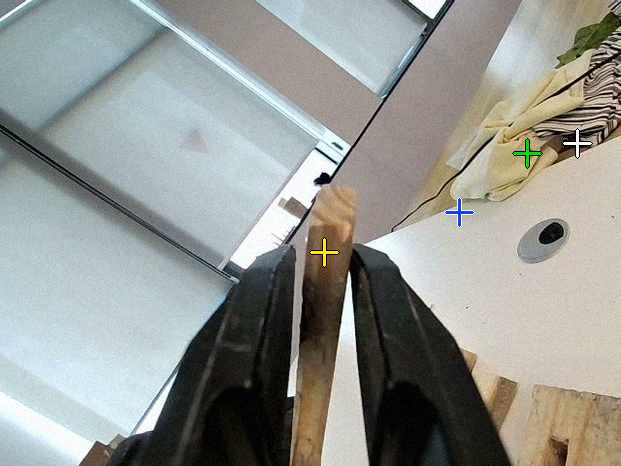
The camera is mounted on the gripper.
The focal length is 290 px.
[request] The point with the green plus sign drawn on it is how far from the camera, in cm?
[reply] 39.0
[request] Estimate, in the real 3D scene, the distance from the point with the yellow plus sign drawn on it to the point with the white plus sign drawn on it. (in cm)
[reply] 44.3
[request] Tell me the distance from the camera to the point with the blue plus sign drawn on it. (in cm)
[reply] 52.4
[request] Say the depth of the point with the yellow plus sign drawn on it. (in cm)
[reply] 8.5
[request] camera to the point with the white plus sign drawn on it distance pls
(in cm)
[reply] 36.1
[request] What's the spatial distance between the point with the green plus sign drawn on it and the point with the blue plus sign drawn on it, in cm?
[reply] 15.0
